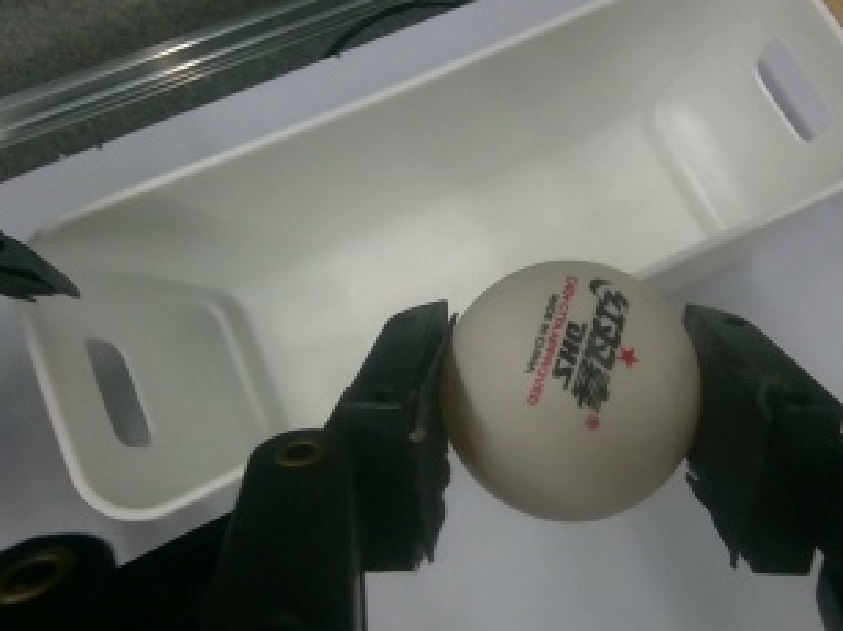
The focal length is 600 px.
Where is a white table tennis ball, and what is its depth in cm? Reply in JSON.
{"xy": [572, 366], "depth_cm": 8.2}
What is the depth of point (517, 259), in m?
0.283
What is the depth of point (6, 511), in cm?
25.7
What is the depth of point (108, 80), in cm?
104.5
